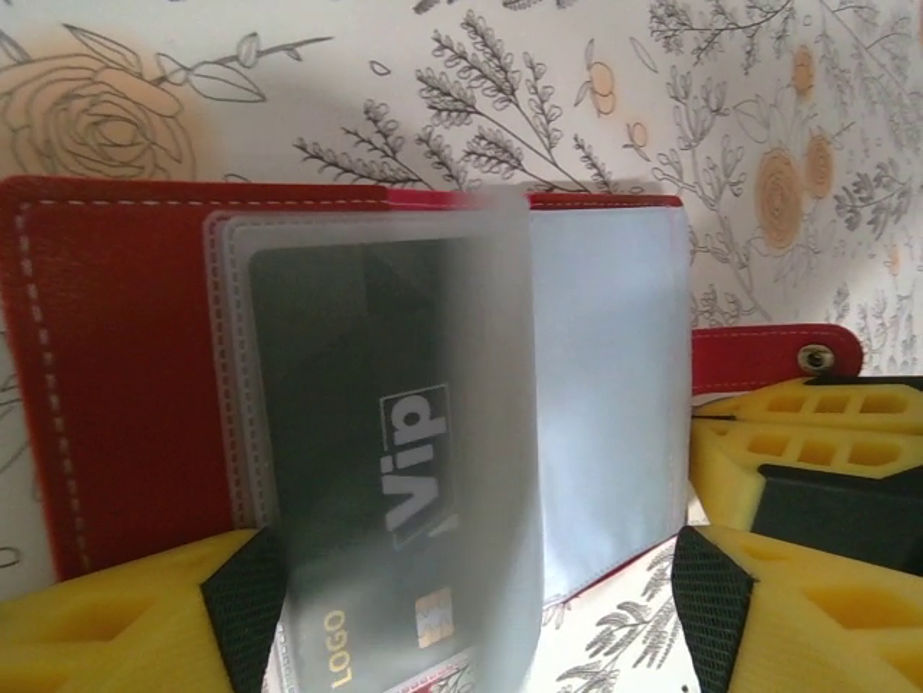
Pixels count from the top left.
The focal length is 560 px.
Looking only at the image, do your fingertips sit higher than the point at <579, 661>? Yep.
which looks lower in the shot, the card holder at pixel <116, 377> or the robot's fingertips In the shot, the robot's fingertips appear lower than the card holder at pixel <116, 377>.
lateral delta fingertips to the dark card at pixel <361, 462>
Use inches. 0.8 in to the left, roughly.
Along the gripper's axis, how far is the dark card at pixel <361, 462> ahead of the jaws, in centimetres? About 0.9 cm, forward only.
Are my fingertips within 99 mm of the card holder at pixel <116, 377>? Yep.
